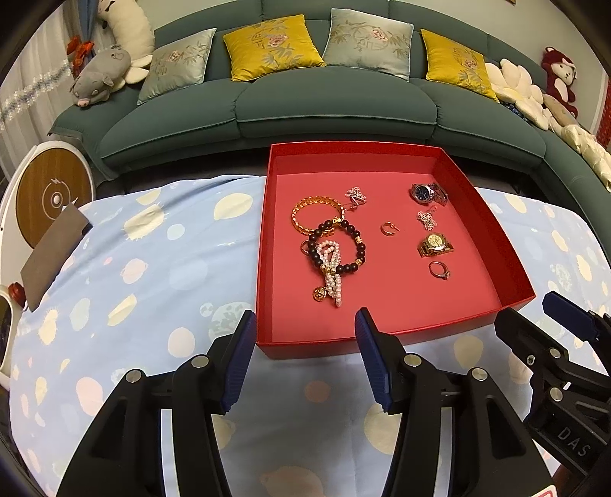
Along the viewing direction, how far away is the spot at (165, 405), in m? 0.062m
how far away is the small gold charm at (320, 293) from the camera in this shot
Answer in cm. 20.2cm
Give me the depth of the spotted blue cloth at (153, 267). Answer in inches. 8.9in
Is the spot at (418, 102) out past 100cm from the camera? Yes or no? no
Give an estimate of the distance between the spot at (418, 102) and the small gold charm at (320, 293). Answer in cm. 80.2cm
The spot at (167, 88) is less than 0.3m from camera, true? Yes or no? no
